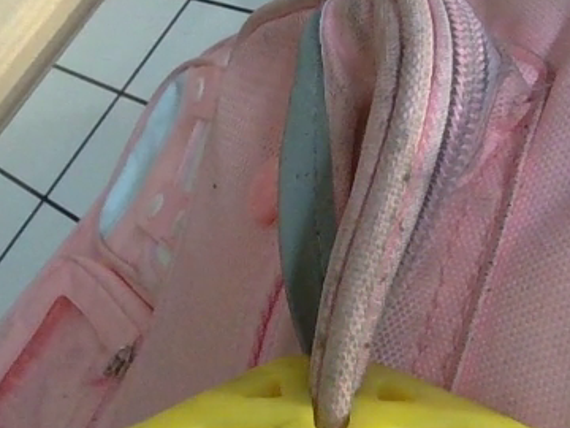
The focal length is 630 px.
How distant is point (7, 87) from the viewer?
0.552 metres

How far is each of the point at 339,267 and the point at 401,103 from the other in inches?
0.94

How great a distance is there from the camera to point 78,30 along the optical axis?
56.0cm

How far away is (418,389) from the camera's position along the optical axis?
3.23 inches

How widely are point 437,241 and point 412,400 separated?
0.093 ft

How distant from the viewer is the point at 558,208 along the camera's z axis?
0.309 feet

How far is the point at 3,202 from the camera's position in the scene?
1.625ft

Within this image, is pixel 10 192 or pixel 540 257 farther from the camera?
pixel 10 192

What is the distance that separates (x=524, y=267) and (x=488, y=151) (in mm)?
20

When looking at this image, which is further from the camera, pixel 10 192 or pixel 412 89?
pixel 10 192

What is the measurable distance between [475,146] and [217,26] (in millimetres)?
414

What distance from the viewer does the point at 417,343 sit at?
9.5 centimetres

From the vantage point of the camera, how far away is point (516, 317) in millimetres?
91

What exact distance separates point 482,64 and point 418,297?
38 mm

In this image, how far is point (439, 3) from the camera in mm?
97

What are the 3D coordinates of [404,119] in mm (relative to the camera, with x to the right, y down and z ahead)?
(16, -13, 84)

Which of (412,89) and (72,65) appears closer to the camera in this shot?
(412,89)

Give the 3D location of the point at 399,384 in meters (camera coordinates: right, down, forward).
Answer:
(0.015, 0.022, 0.083)

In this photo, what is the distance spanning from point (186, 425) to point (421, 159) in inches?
1.79

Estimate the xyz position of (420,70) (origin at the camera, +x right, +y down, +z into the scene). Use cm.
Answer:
(1.9, -2.0, 8.8)

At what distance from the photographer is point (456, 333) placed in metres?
0.094
